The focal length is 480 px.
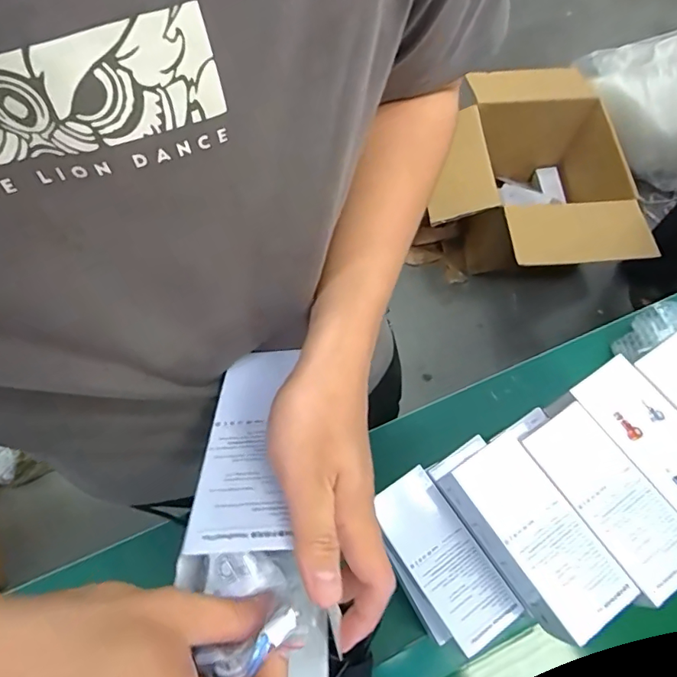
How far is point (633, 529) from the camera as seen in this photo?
418 mm

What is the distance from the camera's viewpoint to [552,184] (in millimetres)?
1732

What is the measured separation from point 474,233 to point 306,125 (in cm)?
140.1

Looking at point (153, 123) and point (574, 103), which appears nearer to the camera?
point (153, 123)

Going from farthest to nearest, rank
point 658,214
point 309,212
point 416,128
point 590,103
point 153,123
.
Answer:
point 658,214, point 590,103, point 416,128, point 309,212, point 153,123

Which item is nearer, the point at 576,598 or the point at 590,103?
the point at 576,598

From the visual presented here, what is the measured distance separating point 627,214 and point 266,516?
1459mm

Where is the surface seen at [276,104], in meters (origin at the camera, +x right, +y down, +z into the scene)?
(-0.024, -0.092, 0.187)

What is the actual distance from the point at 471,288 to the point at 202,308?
1.536 metres

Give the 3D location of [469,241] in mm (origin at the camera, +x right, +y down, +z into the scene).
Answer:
(432, -321, 1573)

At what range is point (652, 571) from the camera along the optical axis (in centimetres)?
40.5

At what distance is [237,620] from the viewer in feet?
0.764

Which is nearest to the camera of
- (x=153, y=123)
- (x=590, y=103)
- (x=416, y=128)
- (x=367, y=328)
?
(x=153, y=123)

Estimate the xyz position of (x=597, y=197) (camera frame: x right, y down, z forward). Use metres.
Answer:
(0.846, -0.460, 1.555)

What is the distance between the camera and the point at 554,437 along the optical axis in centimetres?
44.8

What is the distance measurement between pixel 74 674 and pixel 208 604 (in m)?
0.061

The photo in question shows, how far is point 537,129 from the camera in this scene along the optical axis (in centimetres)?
178.3

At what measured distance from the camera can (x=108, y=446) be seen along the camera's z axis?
32.1 centimetres

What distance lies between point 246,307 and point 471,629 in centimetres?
37.3

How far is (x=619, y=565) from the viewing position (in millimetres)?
402

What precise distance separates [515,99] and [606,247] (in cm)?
84.3

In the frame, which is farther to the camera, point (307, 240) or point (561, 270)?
point (561, 270)

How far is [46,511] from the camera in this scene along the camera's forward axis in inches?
53.62
